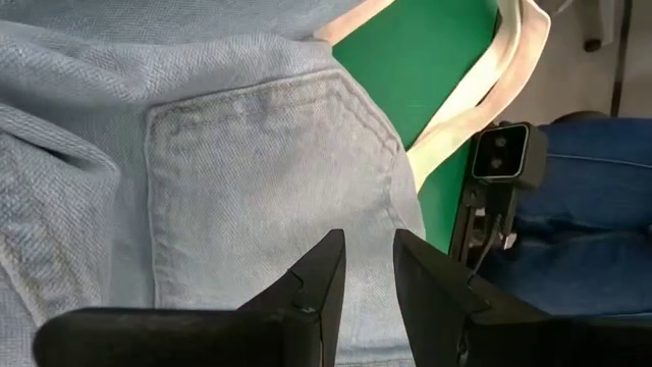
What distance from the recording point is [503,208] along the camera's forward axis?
0.256m

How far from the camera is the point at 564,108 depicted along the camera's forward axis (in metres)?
1.629

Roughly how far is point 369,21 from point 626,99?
231.1 centimetres

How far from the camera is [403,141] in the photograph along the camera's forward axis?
0.258 metres

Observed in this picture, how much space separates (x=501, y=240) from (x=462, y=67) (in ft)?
0.494

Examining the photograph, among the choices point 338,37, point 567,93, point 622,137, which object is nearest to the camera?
point 338,37

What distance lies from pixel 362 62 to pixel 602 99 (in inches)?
83.97

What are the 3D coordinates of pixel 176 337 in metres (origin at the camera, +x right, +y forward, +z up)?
(-0.017, 0.036, -0.017)

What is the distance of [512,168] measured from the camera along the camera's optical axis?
0.801 ft

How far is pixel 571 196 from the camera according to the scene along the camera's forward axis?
53.0 cm

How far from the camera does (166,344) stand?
0.036 m

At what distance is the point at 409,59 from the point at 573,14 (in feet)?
6.523

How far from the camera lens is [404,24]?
261 mm

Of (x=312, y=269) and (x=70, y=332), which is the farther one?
(x=312, y=269)

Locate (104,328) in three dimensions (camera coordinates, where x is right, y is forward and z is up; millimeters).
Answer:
(-25, 36, -16)

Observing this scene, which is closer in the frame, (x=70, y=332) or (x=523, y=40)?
(x=70, y=332)

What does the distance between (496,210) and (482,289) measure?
8.73 inches

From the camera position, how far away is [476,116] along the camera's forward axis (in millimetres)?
280

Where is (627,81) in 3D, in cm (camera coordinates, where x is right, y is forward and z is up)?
(168.0, 183.9, 59.6)

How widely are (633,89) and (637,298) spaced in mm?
1974

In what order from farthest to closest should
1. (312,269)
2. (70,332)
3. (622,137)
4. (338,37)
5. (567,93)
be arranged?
1. (567,93)
2. (622,137)
3. (338,37)
4. (312,269)
5. (70,332)

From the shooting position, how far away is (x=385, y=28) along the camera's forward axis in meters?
0.254

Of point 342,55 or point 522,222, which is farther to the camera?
point 522,222
